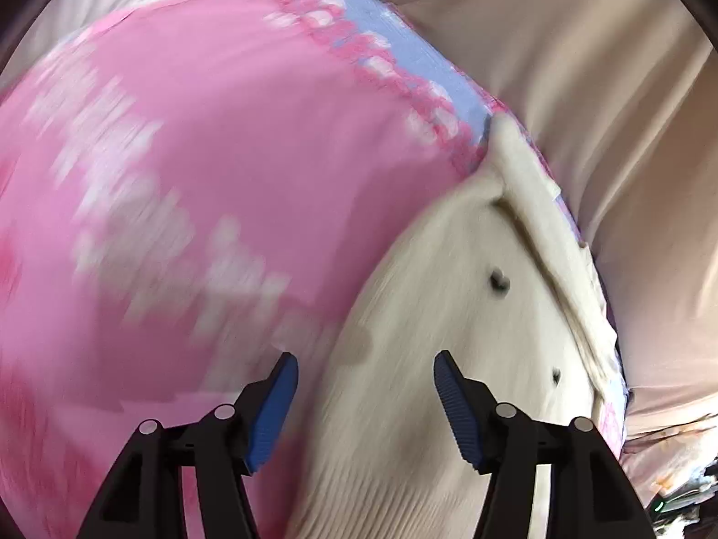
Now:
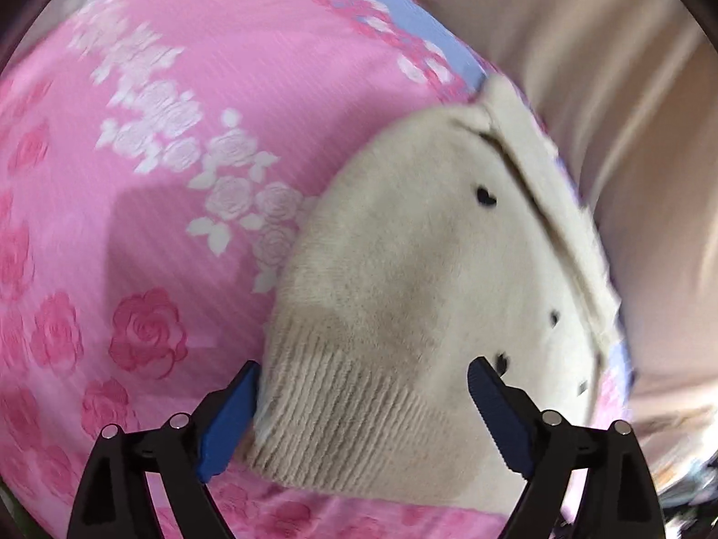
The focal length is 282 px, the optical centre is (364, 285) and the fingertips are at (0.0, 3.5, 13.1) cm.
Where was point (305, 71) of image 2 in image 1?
[307, 148]
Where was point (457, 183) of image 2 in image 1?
[473, 274]
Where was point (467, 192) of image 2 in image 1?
[482, 281]
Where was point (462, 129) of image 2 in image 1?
[478, 206]
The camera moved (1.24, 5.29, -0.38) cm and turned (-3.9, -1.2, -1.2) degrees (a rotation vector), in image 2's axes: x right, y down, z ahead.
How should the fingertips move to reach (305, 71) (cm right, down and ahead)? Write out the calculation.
In image 1: (307, 148)
Lens distortion: too large to triangulate
Depth by eye ≈ 14.2 cm
Right of the camera ≈ -3.9 cm
Down from the camera ≈ -14.0 cm
From the fingertips = (right, down, depth) − fingertips = (-3.9, -14.0, 14.2) − (0.0, 3.5, 13.1) = (-3.9, -17.5, 1.1) cm
Would closing now pinch that exact spot? no
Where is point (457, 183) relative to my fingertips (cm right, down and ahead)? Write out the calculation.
In image 1: (473, 274)
Lens distortion: too large to triangulate
Depth by eye ≈ 18.0 cm
Right of the camera ≈ 6.5 cm
Down from the camera ≈ -7.1 cm
From the fingertips = (right, down, depth) − fingertips = (6.5, -7.1, 18.0) − (0.0, 3.5, 13.1) = (6.5, -10.6, 4.9) cm
Would closing now pinch that exact spot? no
